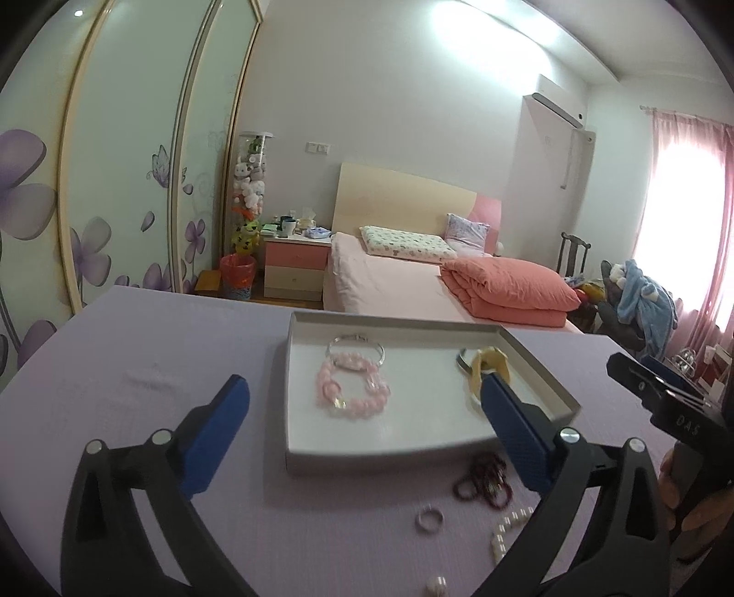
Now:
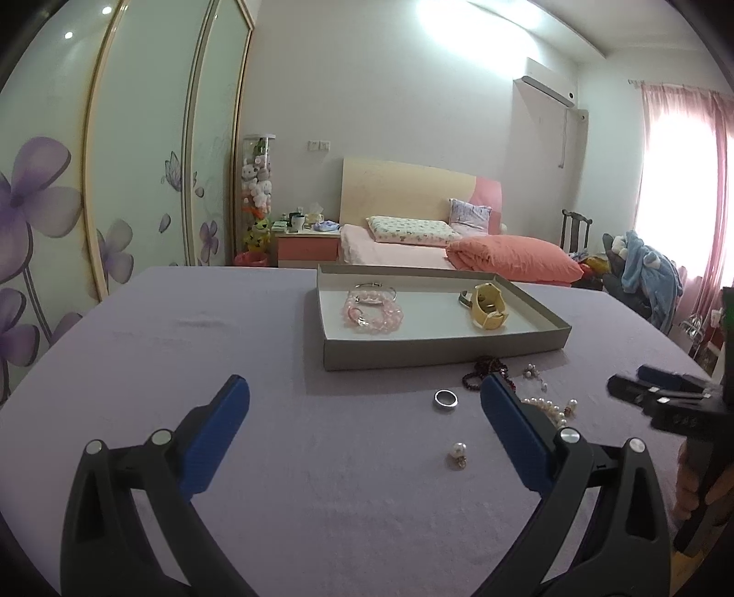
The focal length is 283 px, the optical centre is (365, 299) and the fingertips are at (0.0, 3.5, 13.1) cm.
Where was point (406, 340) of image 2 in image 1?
[388, 453]
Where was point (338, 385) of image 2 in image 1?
[303, 496]
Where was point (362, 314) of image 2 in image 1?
[339, 391]
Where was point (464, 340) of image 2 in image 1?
[458, 448]
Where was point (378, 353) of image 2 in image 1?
[354, 466]
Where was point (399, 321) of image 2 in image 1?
[384, 402]
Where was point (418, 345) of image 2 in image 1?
[402, 457]
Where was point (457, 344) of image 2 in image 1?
[449, 452]
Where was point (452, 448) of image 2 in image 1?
[431, 582]
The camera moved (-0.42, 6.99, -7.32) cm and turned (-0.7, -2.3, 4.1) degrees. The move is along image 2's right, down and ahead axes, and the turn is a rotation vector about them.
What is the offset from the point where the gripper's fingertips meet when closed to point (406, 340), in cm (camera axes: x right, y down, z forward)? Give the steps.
Match in image 1: (388, 453)
Lens distortion: too large to triangulate
Depth by eye ~ 25.8 cm
Right of the camera = (x - centre x) * depth / focal length = (406 - 365) * 25.8 / 283 = 3.7 cm
Down from the camera = (y - centre y) * depth / focal length = (340 - 299) * 25.8 / 283 = 3.7 cm
Offset = (right, down, depth) - fingertips = (3.7, 3.7, 25.8) - (0.0, 3.5, 13.1) = (3.7, 0.2, 12.7) cm
Between the fingers? no
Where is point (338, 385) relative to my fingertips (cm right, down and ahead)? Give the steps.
Match in image 1: (303, 496)
Lens distortion: too large to triangulate
Depth by eye ~ 24.5 cm
Right of the camera ~ -2.5 cm
Down from the camera ~ 7.6 cm
Offset = (right, down, depth) - fingertips = (-2.5, 7.6, 24.5) - (0.0, 3.5, 13.1) = (-2.5, 4.1, 11.4) cm
Between the fingers? no
